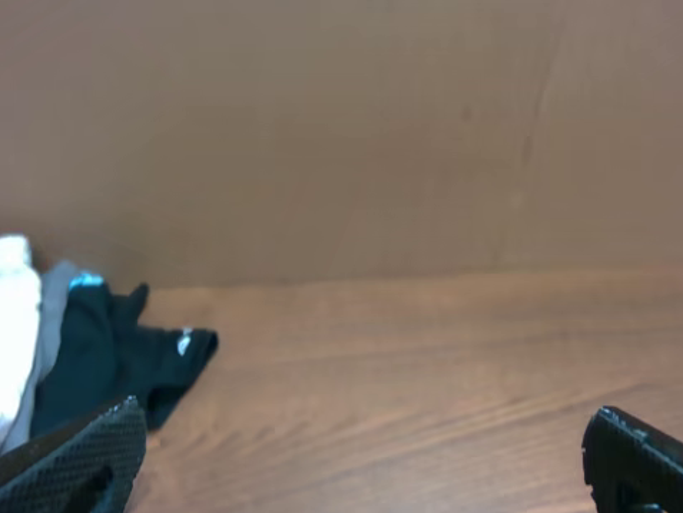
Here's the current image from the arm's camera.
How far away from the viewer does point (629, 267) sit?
about 29.5 inches

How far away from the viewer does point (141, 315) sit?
about 23.4 inches

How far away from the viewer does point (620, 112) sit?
about 23.9 inches

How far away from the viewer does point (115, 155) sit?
about 21.3 inches

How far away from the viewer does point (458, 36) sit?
about 20.6 inches

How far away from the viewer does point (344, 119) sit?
about 21.9 inches

